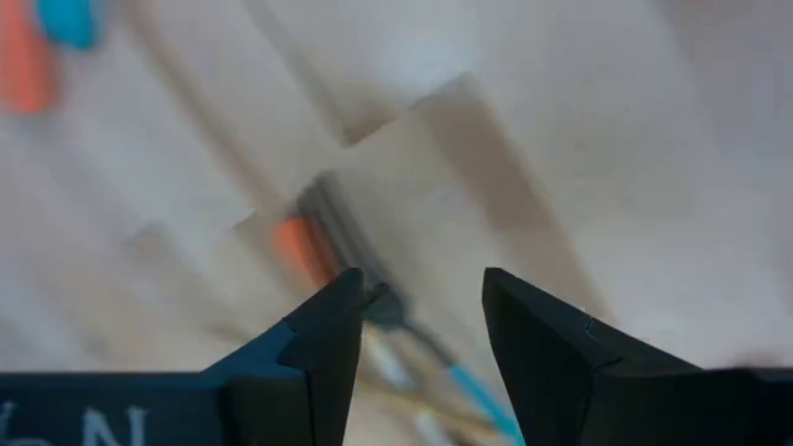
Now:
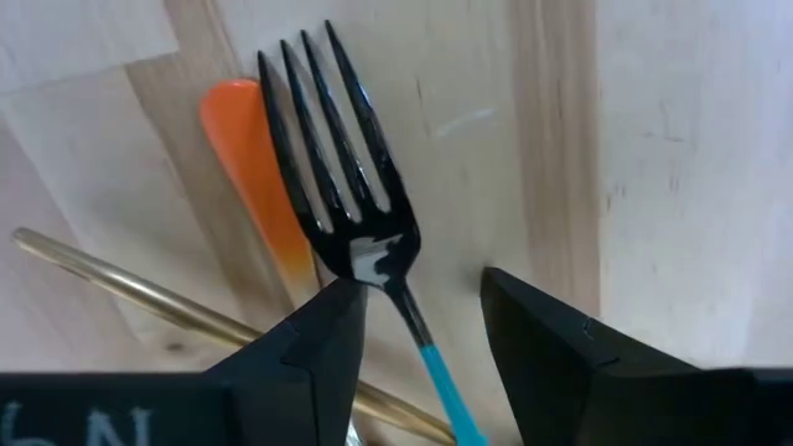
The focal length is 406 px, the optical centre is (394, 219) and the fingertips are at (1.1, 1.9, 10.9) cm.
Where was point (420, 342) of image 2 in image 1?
[447, 362]
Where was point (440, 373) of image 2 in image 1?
[477, 386]
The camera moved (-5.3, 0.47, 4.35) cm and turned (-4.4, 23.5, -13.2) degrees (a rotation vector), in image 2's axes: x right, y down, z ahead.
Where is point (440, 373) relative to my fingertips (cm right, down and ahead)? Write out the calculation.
Match in image 1: (477, 386)
Lens distortion: small
Without the rotation = (477, 386) rotated by (4.4, -23.5, 13.2) degrees = (273, 348)
Parallax in x = 273 - 440 = -167 px
Pixels from centre = 273 - 394 = -121 px
Depth = (focal length * move right - pixels from centre * move ahead) / parallax = (406 * (-5.3) - (-121) * 4.35) / (-167) = (-2151.8 - (-526.35)) / (-167) = -1625.45 / (-167) = 9.7 cm
Right of the camera = (x - centre x) * depth / focal length = (440 - 394) * 9.7 / 406 = 1.1 cm
Down from the camera = (y - centre y) * depth / focal length = (373 - 219) * 9.7 / 406 = 3.7 cm
From the fingertips = (right, down, depth) - fingertips = (1.1, 3.7, 9.7) - (1.1, 1.9, 10.9) = (0.0, 1.8, -1.2) cm
Would closing now pinch that exact spot? maybe
